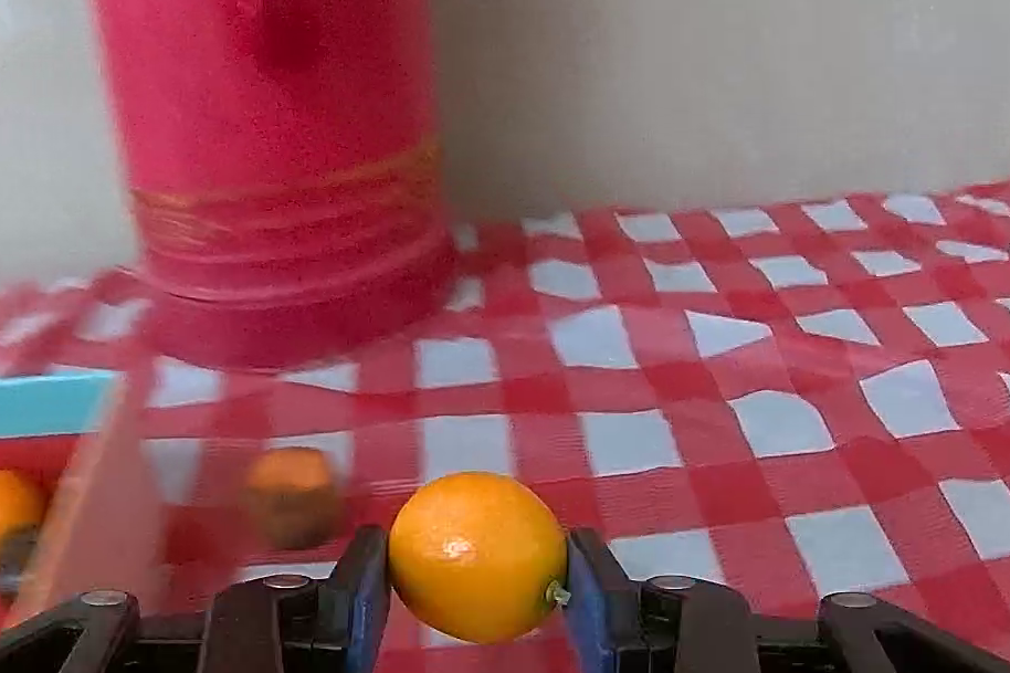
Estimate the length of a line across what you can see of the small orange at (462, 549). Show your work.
True size: about 2.9 cm
Edges: (395, 521), (555, 588)
Size in the image = sqrt((555 - 395)^2 + (588 - 521)^2) = 173 px
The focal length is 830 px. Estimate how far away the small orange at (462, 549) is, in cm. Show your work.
Depth = focal length * true size / size in the image = 830 * 2.9 / 173 = 13.9 cm
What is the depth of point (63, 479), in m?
0.243
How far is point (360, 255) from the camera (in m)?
0.328
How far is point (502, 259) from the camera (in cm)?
40.5
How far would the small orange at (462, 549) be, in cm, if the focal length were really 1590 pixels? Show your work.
Depth = focal length * true size / size in the image = 1590 * 2.9 / 173 = 26.7 cm
